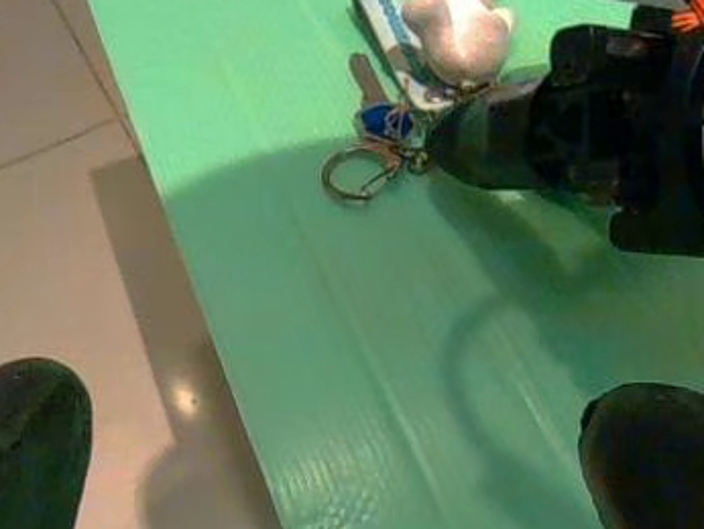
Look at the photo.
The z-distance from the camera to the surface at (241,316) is 23.4 cm.
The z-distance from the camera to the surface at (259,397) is 22.1 cm.
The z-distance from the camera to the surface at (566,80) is 18.9 cm.
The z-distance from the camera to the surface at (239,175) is 26.2 cm.
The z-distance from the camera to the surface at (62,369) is 9.5 cm.
